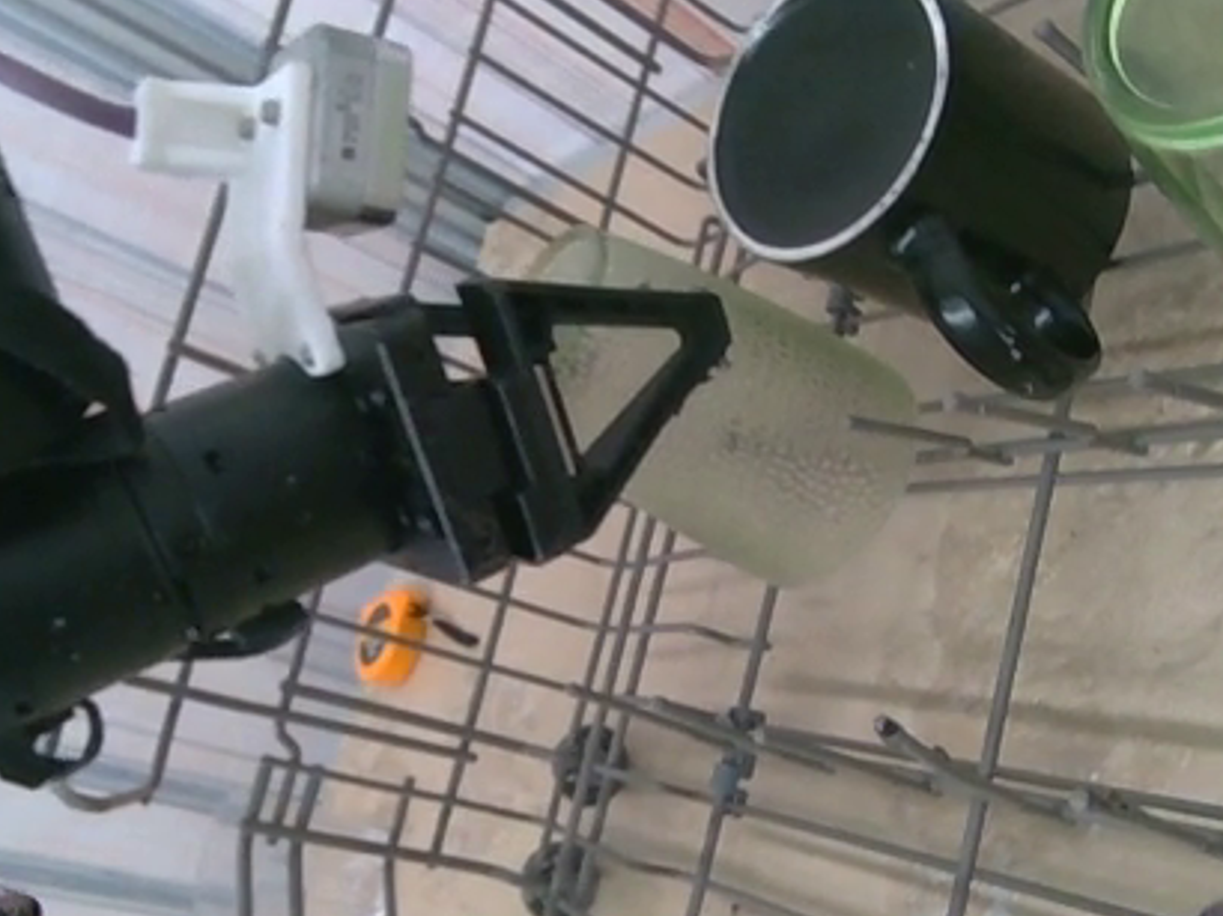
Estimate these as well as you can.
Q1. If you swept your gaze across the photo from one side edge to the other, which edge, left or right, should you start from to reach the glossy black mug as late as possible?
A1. left

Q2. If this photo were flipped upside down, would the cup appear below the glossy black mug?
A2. no

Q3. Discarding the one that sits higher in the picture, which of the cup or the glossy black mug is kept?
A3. the cup

